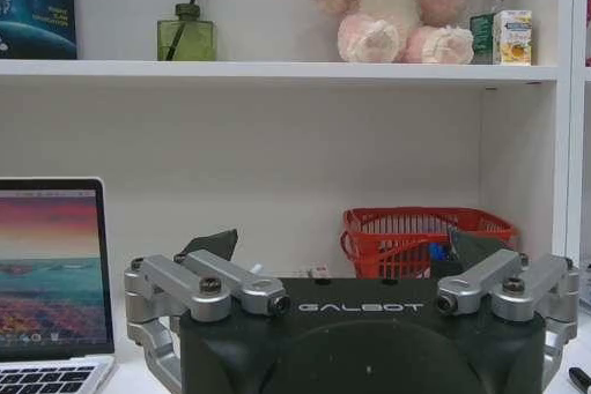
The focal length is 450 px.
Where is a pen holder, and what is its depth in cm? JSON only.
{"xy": [196, 44], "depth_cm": 73.9}
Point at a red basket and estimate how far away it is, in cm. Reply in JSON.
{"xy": [386, 242], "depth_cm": 63.6}
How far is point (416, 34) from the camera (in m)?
0.66
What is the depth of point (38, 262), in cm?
47.5
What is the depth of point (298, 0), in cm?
78.5
